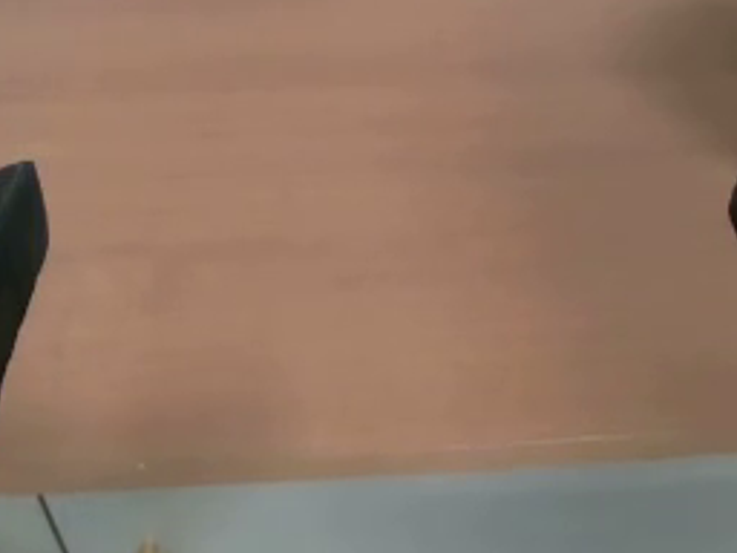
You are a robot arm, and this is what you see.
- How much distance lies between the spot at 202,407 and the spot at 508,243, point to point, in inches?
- 6 inches
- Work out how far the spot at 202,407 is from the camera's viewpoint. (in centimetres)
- 37 centimetres
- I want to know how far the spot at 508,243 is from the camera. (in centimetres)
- 44 centimetres
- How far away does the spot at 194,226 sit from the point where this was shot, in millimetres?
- 439 millimetres
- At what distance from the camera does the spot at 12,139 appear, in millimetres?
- 480 millimetres
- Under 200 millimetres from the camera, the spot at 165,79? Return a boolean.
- false
